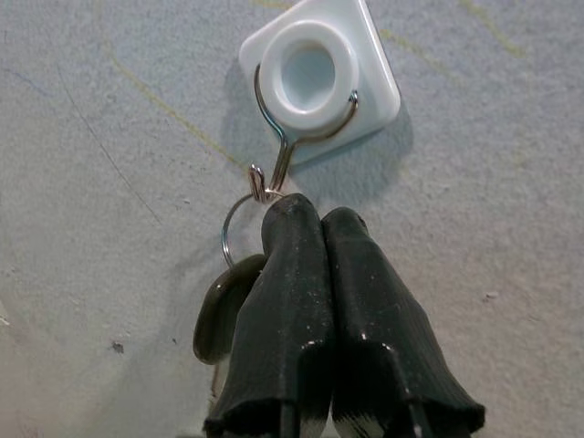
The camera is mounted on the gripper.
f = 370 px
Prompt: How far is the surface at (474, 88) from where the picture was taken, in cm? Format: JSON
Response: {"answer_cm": 9.4}

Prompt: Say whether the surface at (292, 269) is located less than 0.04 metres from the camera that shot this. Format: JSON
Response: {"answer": false}

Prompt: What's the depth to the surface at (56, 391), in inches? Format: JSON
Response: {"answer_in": 8.4}

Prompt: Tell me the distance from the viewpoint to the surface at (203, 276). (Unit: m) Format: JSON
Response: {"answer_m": 0.146}

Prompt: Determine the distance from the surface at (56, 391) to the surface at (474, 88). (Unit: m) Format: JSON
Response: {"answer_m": 0.257}

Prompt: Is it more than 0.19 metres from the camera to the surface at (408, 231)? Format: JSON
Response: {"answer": false}

